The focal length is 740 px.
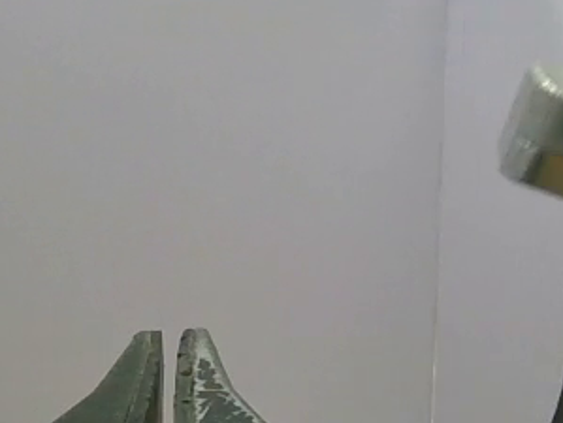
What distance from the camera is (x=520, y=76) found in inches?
36.62

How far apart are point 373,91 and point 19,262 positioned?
19.42 inches

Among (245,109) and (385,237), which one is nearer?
(245,109)

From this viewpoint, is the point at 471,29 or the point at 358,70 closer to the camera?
the point at 358,70

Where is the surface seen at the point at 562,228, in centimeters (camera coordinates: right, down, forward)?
(32.0, 2.0, 87.1)

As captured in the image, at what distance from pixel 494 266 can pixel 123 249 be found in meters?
0.472

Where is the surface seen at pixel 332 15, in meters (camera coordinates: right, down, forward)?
(0.060, -0.239, 0.907)

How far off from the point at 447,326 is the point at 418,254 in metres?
0.103

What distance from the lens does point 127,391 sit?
0.105m

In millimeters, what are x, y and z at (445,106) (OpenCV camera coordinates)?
(221, -143, 1024)

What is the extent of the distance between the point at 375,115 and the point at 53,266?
455 millimetres

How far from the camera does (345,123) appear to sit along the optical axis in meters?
0.917

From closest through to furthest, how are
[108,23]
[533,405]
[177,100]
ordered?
1. [108,23]
2. [177,100]
3. [533,405]

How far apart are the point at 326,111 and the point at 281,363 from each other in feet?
1.008

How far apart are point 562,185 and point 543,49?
813mm

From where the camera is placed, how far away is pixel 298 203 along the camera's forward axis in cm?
87.6

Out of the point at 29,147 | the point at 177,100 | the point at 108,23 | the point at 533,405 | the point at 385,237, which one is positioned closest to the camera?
the point at 29,147

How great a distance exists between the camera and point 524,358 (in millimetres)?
898

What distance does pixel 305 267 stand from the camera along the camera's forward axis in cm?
88.2

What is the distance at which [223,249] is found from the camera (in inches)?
32.08

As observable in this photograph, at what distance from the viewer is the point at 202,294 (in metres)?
0.800

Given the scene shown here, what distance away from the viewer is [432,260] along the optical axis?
100.8cm

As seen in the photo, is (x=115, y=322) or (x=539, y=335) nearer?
(x=115, y=322)
